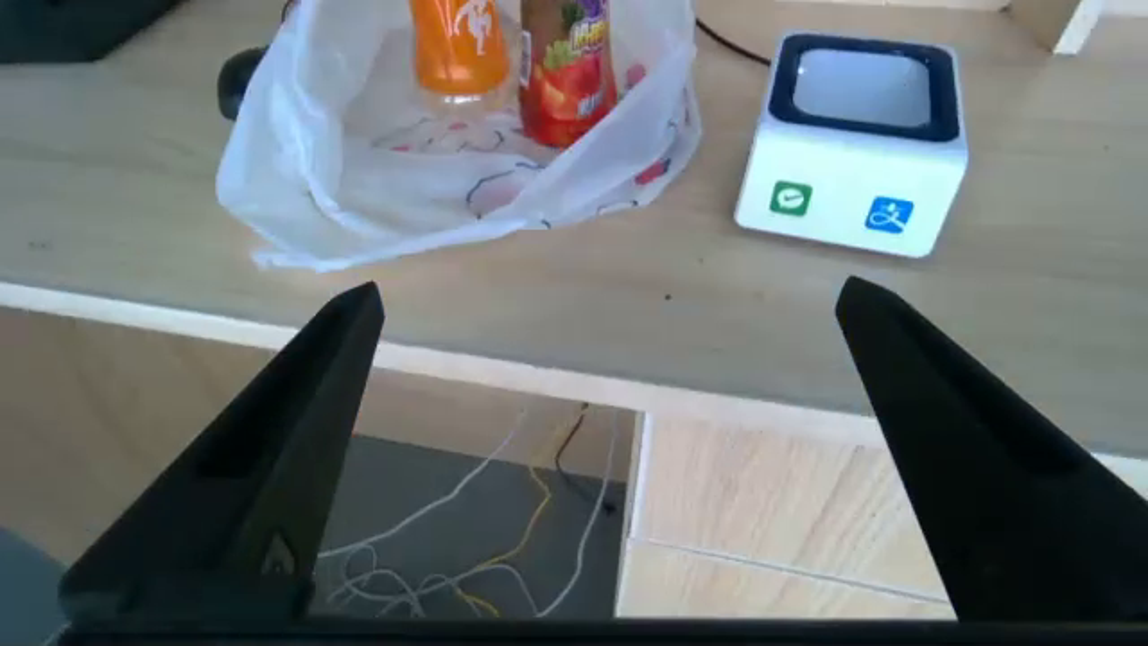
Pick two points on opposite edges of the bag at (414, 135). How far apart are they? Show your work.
Real span ≈ 27.4 cm
Edge pixels: (232, 135), (700, 135)
Span in the image = 700 − 232 = 468 px
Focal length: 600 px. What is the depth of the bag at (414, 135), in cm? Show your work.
Distance from the camera = focal length × real span / span in the image = 600 × 27.4 / 468 = 35.1 cm
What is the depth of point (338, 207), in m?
0.302
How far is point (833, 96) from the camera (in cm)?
31.4
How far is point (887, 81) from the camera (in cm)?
32.2
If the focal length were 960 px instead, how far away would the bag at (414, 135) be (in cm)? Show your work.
Distance from the camera = focal length × real span / span in the image = 960 × 27.4 / 468 = 56.2 cm
